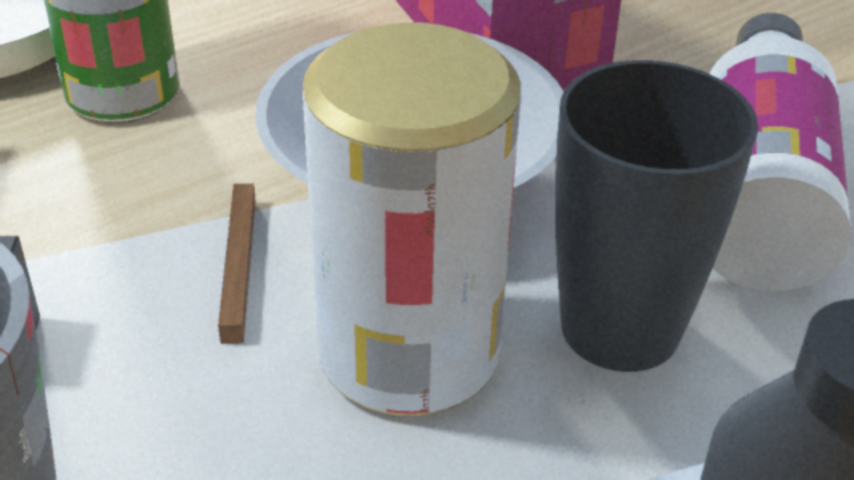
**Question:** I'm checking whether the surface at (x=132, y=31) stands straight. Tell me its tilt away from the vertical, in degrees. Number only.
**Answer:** 0

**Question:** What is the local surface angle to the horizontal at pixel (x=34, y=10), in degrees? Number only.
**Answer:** 0

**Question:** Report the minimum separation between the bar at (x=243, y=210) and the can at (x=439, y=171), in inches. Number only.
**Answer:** 1

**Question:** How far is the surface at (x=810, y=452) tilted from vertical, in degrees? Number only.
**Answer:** 29

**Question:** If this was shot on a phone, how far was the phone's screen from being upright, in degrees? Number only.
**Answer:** 41

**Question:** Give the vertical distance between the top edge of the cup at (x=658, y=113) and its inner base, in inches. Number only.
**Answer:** 4

